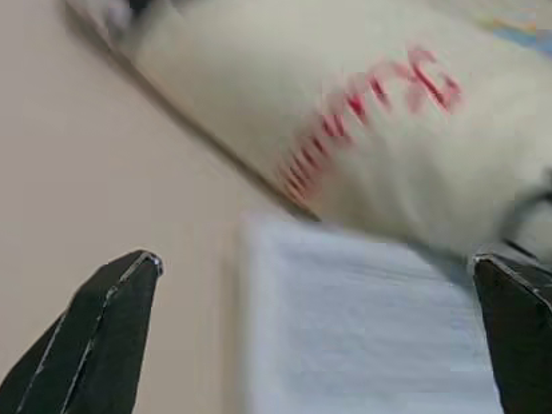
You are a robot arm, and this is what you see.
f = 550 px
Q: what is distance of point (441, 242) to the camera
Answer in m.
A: 0.278 m
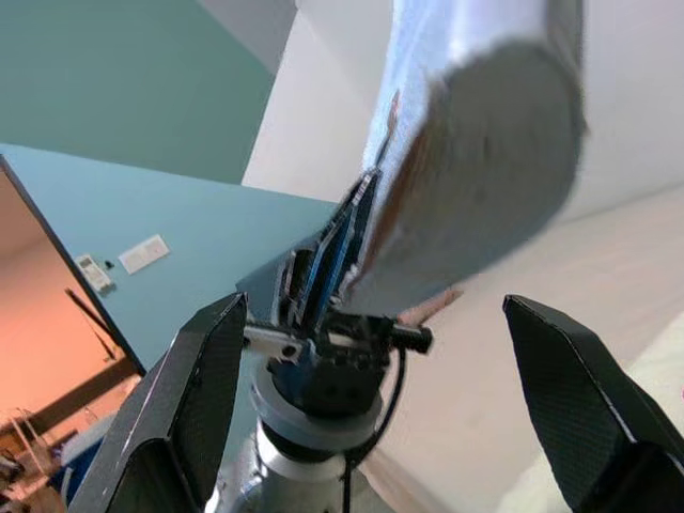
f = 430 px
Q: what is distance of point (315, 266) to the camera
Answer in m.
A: 0.163 m
